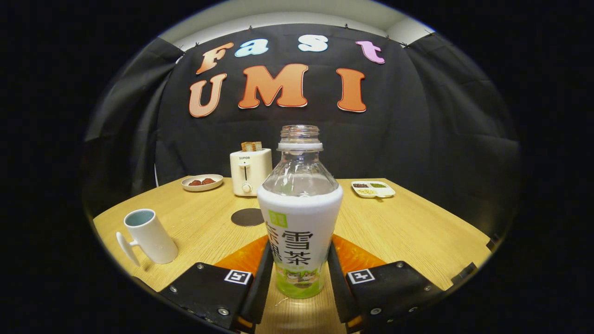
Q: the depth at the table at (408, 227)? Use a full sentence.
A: The camera is separated from the table at (408, 227) by 11.0 inches.
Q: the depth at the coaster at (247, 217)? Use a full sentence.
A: The camera is separated from the coaster at (247, 217) by 13.4 inches.
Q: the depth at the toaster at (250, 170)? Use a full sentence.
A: The camera is separated from the toaster at (250, 170) by 17.9 inches.
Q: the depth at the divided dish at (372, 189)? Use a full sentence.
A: The camera is separated from the divided dish at (372, 189) by 19.4 inches.
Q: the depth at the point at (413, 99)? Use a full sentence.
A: The camera is separated from the point at (413, 99) by 24.3 inches.
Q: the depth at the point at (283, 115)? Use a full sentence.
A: The camera is separated from the point at (283, 115) by 26.3 inches.
